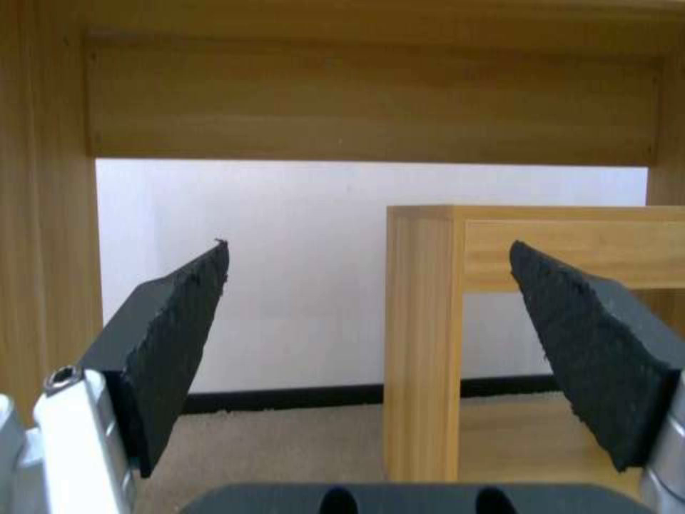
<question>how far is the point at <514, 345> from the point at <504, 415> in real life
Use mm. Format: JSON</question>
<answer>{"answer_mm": 347}</answer>
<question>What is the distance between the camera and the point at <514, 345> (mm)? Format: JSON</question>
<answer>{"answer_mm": 1057}</answer>
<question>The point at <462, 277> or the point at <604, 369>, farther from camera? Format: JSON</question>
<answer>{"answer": "point at <462, 277>"}</answer>
